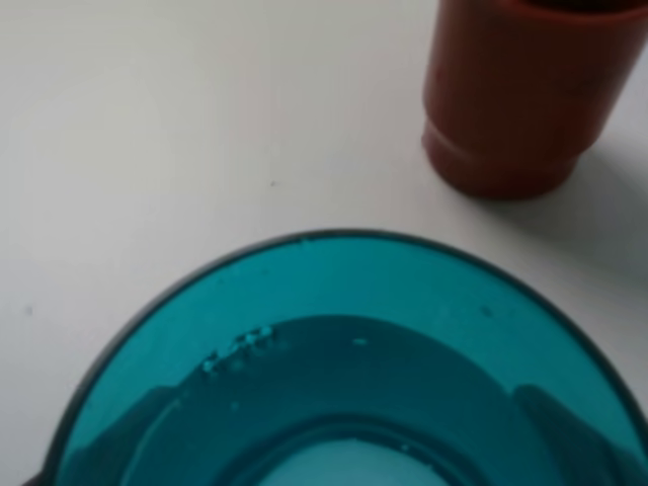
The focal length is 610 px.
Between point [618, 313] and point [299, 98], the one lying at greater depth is point [299, 98].
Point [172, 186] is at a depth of 26.7 centimetres.
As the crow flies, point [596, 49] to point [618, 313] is 9.8 centimetres.
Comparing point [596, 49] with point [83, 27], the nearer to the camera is point [596, 49].
